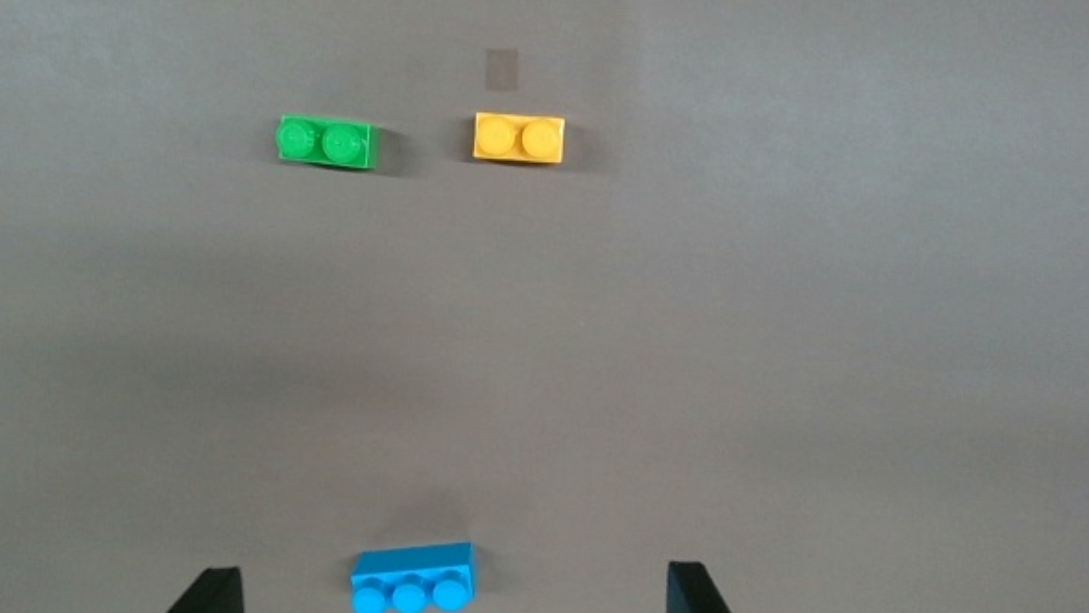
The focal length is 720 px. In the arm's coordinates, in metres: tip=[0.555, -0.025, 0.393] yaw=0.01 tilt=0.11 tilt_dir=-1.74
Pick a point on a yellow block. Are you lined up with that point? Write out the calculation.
Yellow block: at (504, 137)
Spot straight below the gripper: (501, 285)
Error right in the picture ≈ 0.006 m
Error up in the picture ≈ 0.111 m
Picture right, in the arm's axes = (cos(yaw), sin(yaw)) = (cos(0.01), sin(0.01)) = (1.000, 0.010)
Picture up, in the arm's axes = (-sin(yaw), cos(yaw)) = (-0.010, 1.000)
Move = error right × picture right + error up × picture up = 0.006 × (1.000, 0.010) + 0.111 × (-0.010, 1.000) = (0.005, 0.111) m
Goal = tip + move = (0.555, -0.025) + (0.005, 0.111) = (0.560, 0.086) m
Distance to move = √(0.005² + 0.111²) = 0.111 m
Lined up (within 0.02 m)? 0.111 ≥ 0.02, so no
